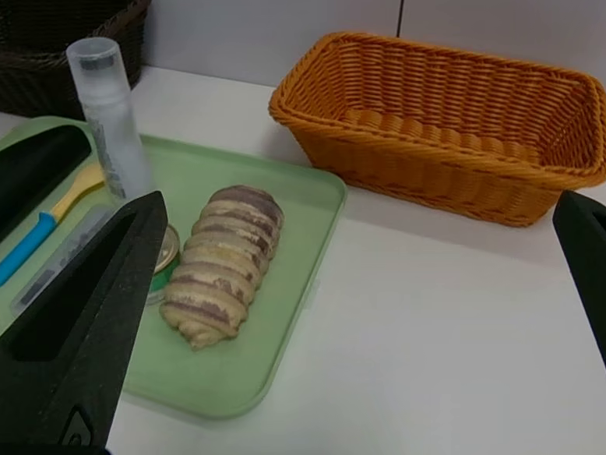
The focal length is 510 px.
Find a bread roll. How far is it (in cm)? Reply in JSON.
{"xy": [223, 261], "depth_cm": 37.5}
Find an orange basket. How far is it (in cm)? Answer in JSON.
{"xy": [448, 129], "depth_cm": 57.5}
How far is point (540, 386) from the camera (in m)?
0.356
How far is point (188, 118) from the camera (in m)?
0.596
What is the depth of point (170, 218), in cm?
46.5
